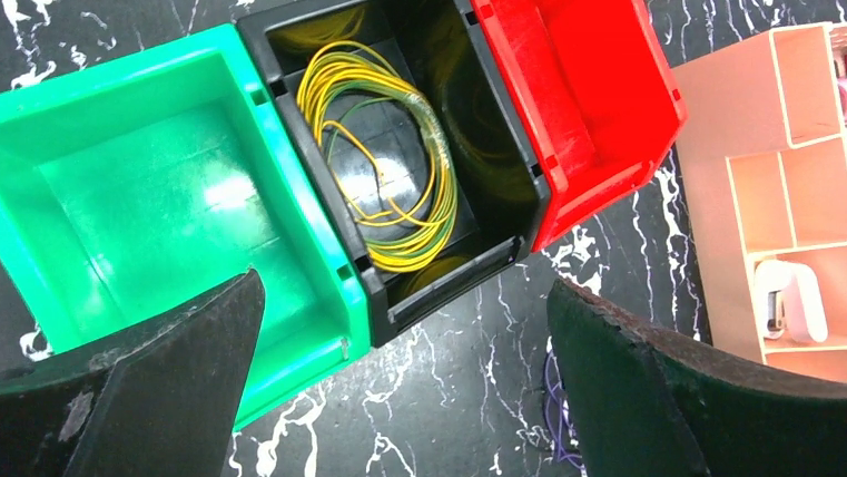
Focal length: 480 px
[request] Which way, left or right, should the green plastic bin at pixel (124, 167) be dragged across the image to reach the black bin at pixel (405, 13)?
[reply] right
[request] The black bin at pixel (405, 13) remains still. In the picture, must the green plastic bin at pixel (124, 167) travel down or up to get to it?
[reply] up
